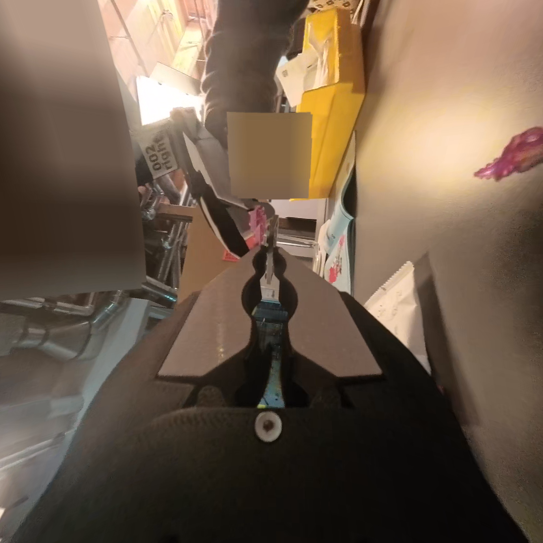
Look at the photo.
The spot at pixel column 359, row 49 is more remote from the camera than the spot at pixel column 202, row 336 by 32.0cm.
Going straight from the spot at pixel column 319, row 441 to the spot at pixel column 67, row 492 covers 5.0cm.
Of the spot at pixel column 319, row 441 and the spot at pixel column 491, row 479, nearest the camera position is the spot at pixel column 319, row 441.
